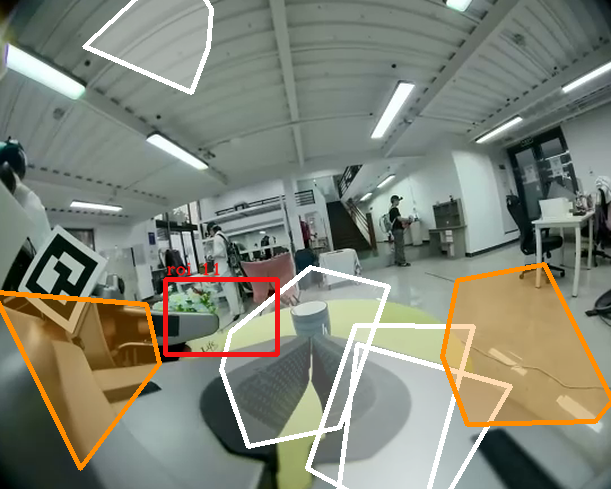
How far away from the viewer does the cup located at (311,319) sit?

around 0.32m

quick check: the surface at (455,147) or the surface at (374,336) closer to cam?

the surface at (374,336)

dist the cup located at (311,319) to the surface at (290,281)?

around 2.05m

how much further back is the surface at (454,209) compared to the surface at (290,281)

around 1.07m

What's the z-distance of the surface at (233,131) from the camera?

around 2.58m

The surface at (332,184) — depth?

around 5.73m

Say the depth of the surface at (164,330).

around 0.12m

